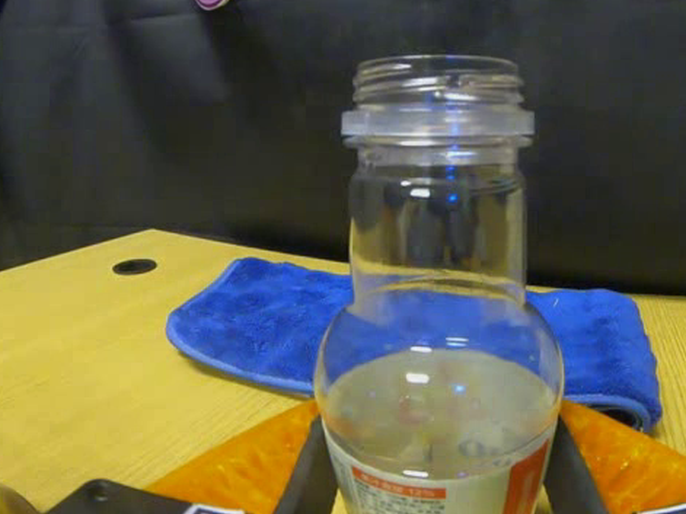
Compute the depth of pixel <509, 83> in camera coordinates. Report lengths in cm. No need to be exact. 8 cm
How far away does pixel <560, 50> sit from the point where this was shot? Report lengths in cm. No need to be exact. 31 cm
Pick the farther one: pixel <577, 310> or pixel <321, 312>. pixel <321, 312>
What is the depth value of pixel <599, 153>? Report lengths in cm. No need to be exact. 33 cm
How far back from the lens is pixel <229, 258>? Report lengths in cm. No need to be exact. 57 cm
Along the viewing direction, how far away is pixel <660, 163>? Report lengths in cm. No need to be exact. 30 cm
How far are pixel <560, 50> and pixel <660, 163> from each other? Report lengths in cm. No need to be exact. 14 cm
